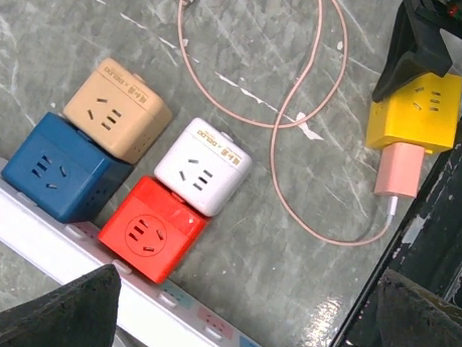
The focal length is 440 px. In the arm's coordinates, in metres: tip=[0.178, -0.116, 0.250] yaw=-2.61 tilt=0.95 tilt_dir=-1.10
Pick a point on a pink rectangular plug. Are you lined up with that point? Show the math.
Pink rectangular plug: pixel (400, 172)
Spot straight below the gripper: (239, 260)
Error right in the image: about 0.129 m
Error up in the image: about 0.073 m
Image right, in the arm's axes = (cos(yaw), sin(yaw)) = (cos(-2.61), sin(-2.61)) = (-0.862, -0.507)
Image up, in the arm's axes = (-sin(yaw), cos(yaw)) = (0.507, -0.862)
Move = error right * image right + error up * image up = 0.129 * (-0.862, -0.507) + 0.073 * (0.507, -0.862) = (-0.074, -0.128) m
New position = tip + move = (0.178, -0.116) + (-0.074, -0.128) = (0.104, -0.244) m
Distance to move = sqrt((-0.074)^2 + (-0.128)^2) = 0.148 m
Lined up (within 0.02 m)? 0.148 >= 0.02, so no
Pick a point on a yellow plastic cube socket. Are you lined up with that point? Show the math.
Yellow plastic cube socket: pixel (414, 117)
Spot straight below the gripper: (239, 260)
Error right in the image: about 0.137 m
Error up in the image: about 0.116 m
Image right, in the arm's axes = (cos(yaw), sin(yaw)) = (cos(-2.61), sin(-2.61)) = (-0.862, -0.507)
Image up, in the arm's axes = (-sin(yaw), cos(yaw)) = (0.507, -0.862)
Move = error right * image right + error up * image up = 0.137 * (-0.862, -0.507) + 0.116 * (0.507, -0.862) = (-0.059, -0.169) m
New position = tip + move = (0.178, -0.116) + (-0.059, -0.169) = (0.119, -0.285) m
Distance to move = sqrt((-0.059)^2 + (-0.169)^2) = 0.179 m
Lined up (within 0.02 m)? 0.179 >= 0.02, so no
